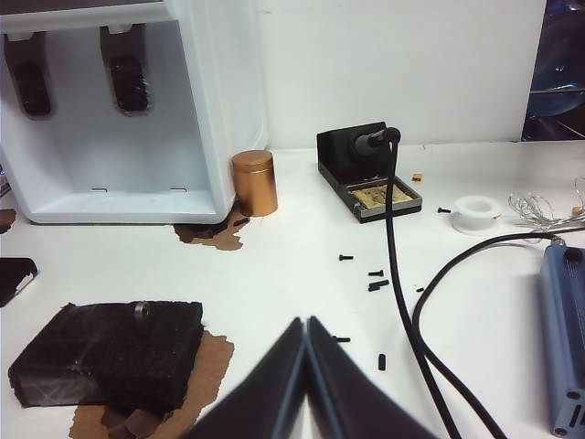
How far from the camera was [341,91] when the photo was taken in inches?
25.35

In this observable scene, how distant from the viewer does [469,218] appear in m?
0.419

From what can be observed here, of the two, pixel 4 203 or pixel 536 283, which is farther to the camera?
pixel 4 203

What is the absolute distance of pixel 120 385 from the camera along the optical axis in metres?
0.256

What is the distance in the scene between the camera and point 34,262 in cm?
42.6

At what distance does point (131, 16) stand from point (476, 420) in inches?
15.61

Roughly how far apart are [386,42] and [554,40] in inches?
9.29

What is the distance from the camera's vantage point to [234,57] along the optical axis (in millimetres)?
483

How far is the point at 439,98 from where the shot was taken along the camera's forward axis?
639 millimetres

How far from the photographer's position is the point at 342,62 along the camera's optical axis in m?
0.623

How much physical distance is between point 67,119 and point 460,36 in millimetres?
524

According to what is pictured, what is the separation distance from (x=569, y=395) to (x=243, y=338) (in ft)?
0.686

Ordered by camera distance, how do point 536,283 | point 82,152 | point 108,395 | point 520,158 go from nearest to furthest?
1. point 108,395
2. point 536,283
3. point 82,152
4. point 520,158

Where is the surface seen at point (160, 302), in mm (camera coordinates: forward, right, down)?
(308, -101, 62)

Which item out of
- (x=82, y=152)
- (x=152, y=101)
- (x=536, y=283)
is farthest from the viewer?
(x=82, y=152)

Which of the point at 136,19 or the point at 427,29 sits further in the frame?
the point at 427,29

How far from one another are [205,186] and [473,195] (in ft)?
1.044

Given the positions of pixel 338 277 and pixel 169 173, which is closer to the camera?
pixel 338 277

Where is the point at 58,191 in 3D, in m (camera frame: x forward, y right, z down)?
(0.508, -0.292, -0.033)

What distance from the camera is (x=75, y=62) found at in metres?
0.415

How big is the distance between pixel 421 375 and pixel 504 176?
34.5 cm

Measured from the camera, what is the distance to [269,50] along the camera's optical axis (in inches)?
24.33

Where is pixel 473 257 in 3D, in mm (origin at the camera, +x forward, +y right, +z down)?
(383, 162, 36)
